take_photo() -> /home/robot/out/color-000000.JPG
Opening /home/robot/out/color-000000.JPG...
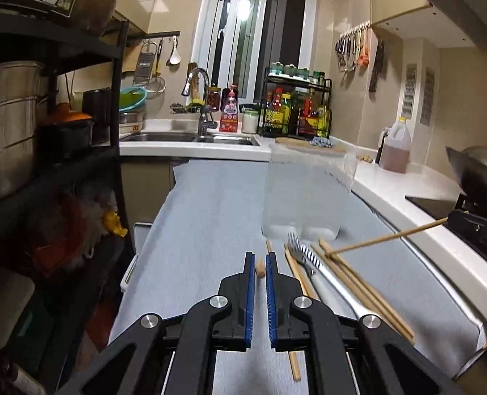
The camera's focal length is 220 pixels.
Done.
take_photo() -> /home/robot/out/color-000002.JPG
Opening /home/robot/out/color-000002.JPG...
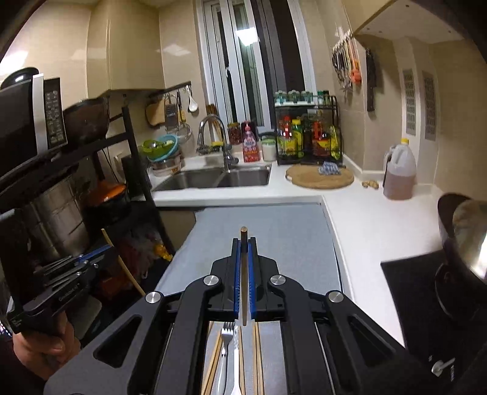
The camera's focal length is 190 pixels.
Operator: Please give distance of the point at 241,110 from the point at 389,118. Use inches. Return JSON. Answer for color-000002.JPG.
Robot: {"result_in": 39.1}
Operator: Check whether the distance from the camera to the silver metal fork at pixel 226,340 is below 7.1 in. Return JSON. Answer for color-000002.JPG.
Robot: {"result": false}
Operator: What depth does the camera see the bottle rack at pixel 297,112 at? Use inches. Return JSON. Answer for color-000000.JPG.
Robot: {"result_in": 48.6}
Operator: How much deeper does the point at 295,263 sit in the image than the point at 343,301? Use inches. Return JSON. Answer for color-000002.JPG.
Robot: {"result_in": 16.5}
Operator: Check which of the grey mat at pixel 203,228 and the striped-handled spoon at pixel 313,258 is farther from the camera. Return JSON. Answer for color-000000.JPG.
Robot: {"result": "grey mat"}
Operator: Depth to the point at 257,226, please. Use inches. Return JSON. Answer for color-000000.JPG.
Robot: {"result_in": 16.2}
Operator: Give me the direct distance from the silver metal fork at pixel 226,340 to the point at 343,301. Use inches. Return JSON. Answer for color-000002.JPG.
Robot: {"result_in": 14.2}
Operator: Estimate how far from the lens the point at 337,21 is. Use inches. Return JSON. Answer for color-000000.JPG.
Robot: {"result_in": 39.8}
